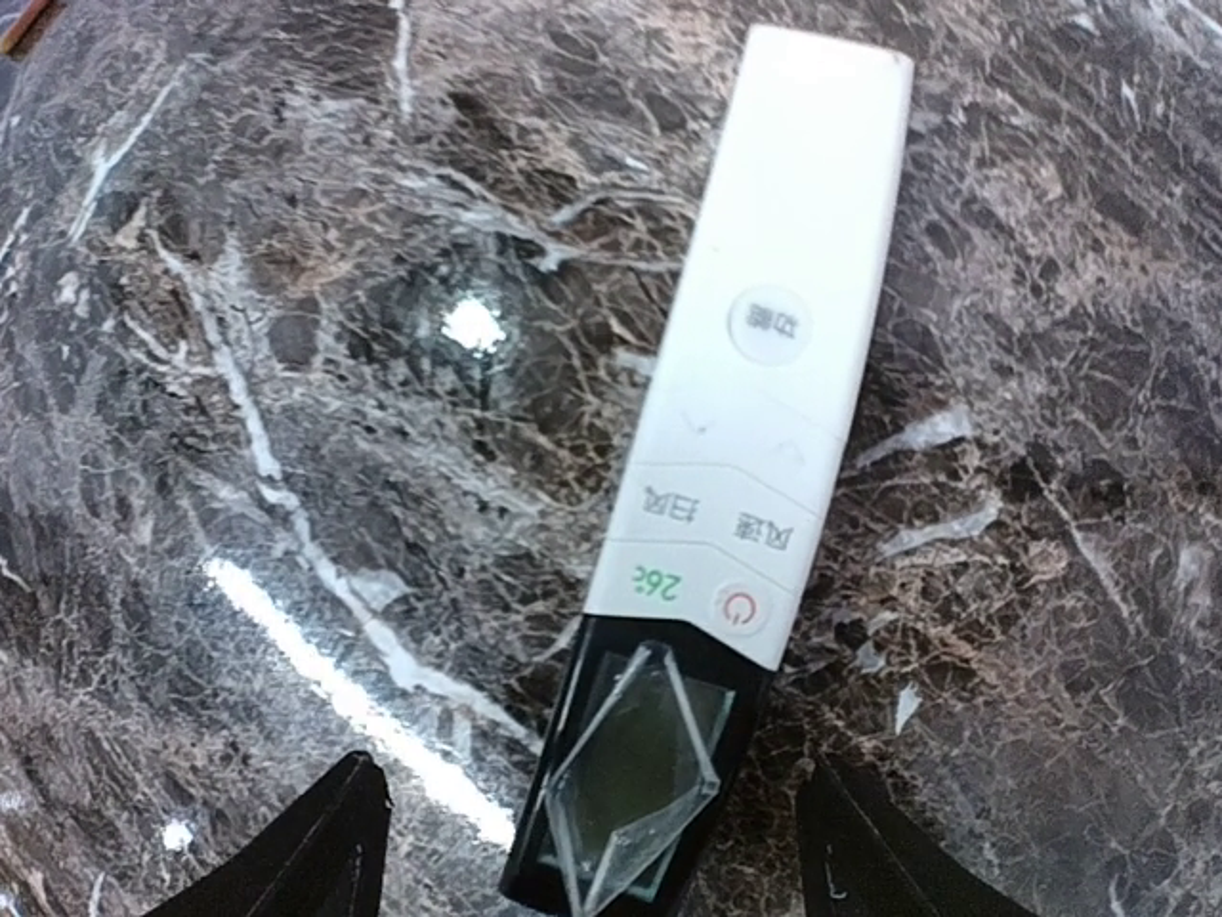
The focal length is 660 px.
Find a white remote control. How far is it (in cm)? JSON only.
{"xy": [732, 469], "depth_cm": 8.7}
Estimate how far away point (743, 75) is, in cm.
9.2
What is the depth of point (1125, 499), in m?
0.094
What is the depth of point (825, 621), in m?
0.106
